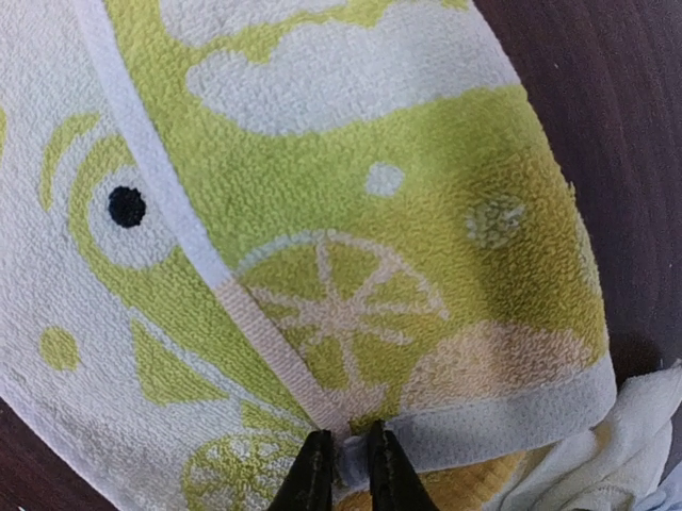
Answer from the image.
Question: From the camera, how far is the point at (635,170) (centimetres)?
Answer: about 10.3 centimetres

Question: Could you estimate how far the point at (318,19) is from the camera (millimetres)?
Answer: about 68 millimetres

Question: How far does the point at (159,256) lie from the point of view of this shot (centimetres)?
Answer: about 7.6 centimetres

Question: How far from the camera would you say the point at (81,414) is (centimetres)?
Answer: about 7.8 centimetres

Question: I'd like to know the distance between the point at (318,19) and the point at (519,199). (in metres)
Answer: about 0.063 metres

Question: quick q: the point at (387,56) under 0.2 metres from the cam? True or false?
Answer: true

